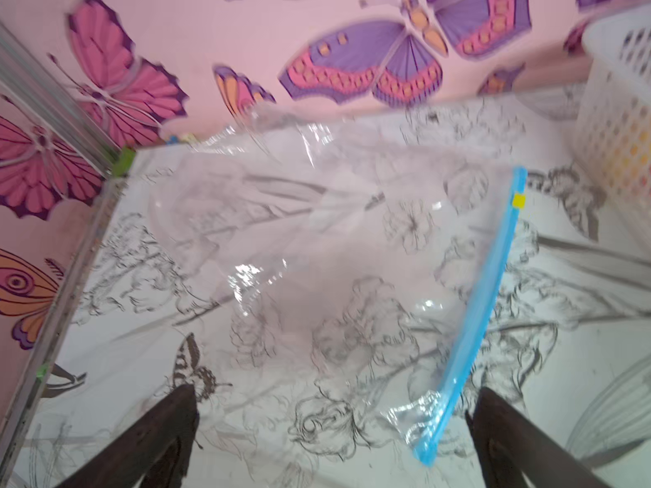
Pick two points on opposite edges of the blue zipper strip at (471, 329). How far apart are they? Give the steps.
Physical span ≈ 25.3 cm
Edges: (423, 463), (527, 175)
Span in the image = √((527 − 423)² + (463 − 175)²) = 306 px
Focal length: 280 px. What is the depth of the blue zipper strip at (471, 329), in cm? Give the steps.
Distance = focal length × physical span / span in the image = 280 × 25.3 / 306 = 23.2 cm
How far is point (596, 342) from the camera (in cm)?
21.9
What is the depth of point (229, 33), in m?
0.321
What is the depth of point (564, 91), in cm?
34.7
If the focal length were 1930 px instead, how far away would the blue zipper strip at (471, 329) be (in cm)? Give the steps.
Distance = focal length × physical span / span in the image = 1930 × 25.3 / 306 = 159.6 cm
